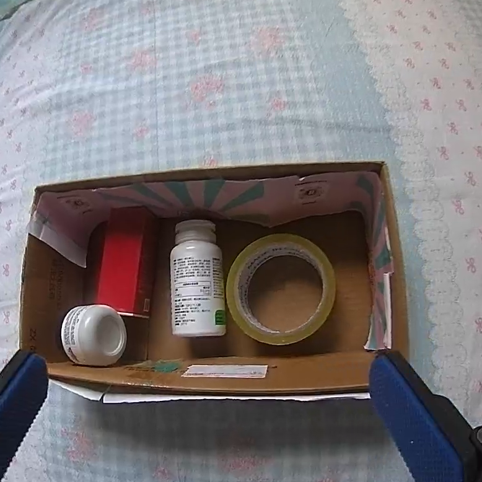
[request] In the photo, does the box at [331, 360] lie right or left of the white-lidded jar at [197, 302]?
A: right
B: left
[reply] A
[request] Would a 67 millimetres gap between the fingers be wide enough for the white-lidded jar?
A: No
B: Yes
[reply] B
